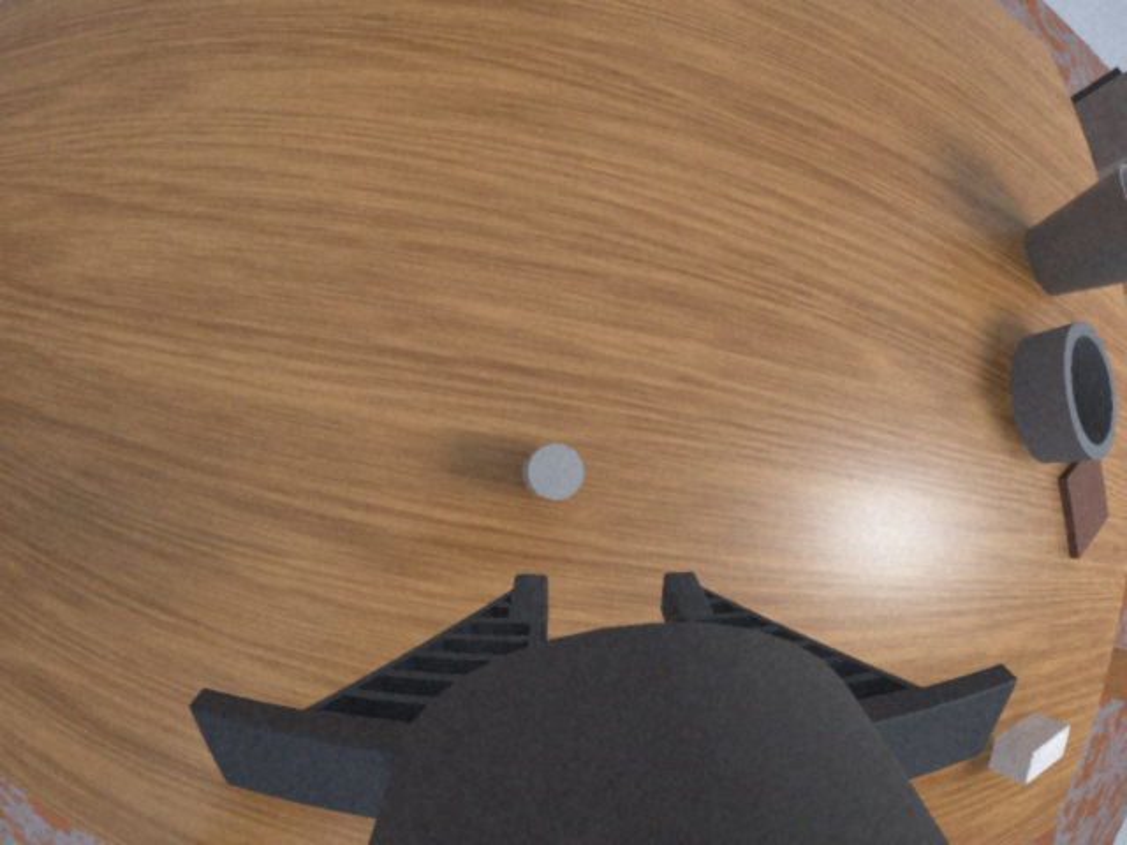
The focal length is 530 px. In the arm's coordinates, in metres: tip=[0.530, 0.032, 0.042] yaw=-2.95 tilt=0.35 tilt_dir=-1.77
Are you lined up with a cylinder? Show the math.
Cylinder: at (553, 472)
Where the gripper would land: (551, 541)
Error right in the picture ≈ -0.004 m
Error up in the picture ≈ 0.028 m
Picture right, in the arm's axes = (cos(yaw), sin(yaw)) = (cos(-2.95), sin(-2.95)) = (-0.982, -0.190)
Picture up, in the arm's axes = (-sin(yaw), cos(yaw)) = (0.190, -0.982)
Move = error right · picture right + error up · picture up = -0.004 · (-0.982, -0.190) + 0.028 · (0.190, -0.982) = (0.009, -0.027) m
Target = tip + move = (0.530, 0.032) + (0.009, -0.027) = (0.539, 0.005) m
Length of the move = √(0.009² + (-0.027)²) = 0.028 m
Lined up (within 0.02 m)? 0.028 ≥ 0.02, so no
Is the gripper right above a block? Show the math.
Block: at (1029, 747)
Where the gripper would land: (551, 541)
Error right in the picture ≈ 0.329 m
Error up in the picture ≈ -0.175 m
Picture right, in the arm's axes = (cos(yaw), sin(yaw)) = (cos(-2.95), sin(-2.95)) = (-0.982, -0.190)
Picture up, in the arm's axes = (-sin(yaw), cos(yaw)) = (0.190, -0.982)
Move = error right · picture right + error up · picture up = 0.329 · (-0.982, -0.190) + (-0.175) · (0.190, -0.982) = (-0.356, 0.109) m
Target = tip + move = (0.530, 0.032) + (-0.356, 0.109) = (0.174, 0.141) m
Length of the move = √((-0.356)² + 0.109²) = 0.372 m
Lined up (within 0.02 m)? 0.372 ≥ 0.02, so no
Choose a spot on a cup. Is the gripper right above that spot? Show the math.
Cup: at (1083, 240)
Where the gripper would land: (551, 541)
Error right in the picture ≈ 0.369 m
Error up in the picture ≈ 0.181 m
Picture right, in the arm's axes = (cos(yaw), sin(yaw)) = (cos(-2.95), sin(-2.95)) = (-0.982, -0.190)
Picture up, in the arm's axes = (-sin(yaw), cos(yaw)) = (0.190, -0.982)
Move = error right · picture right + error up · picture up = 0.369 · (-0.982, -0.190) + 0.181 · (0.190, -0.982) = (-0.328, -0.248) m
Target = tip + move = (0.530, 0.032) + (-0.328, -0.248) = (0.202, -0.216) m
Length of the move = √((-0.328)² + (-0.248)²) = 0.411 m
Lined up (within 0.02 m)? 0.411 ≥ 0.02, so no
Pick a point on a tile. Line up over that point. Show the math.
Tile: at (1082, 504)
Where the gripper would land: (551, 541)
Error right in the picture ≈ 0.410 m
Error up in the picture ≈ -0.007 m, after correcting for the viewing angle (in raw pixels, the point is above the landing spot)
Picture right, in the arm's axes = (cos(yaw), sin(yaw)) = (cos(-2.95), sin(-2.95)) = (-0.982, -0.190)
Picture up, in the arm's axes = (-sin(yaw), cos(yaw)) = (0.190, -0.982)
Move = error right · picture right + error up · picture up = 0.410 · (-0.982, -0.190) + (-0.007) · (0.190, -0.982) = (-0.404, -0.071) m
Target = tip + move = (0.530, 0.032) + (-0.404, -0.071) = (0.126, -0.039) m
Length of the move = √((-0.404)² + (-0.071)²) = 0.410 m
Already lined up (within 0.02 m)? 0.410 ≥ 0.02, so no
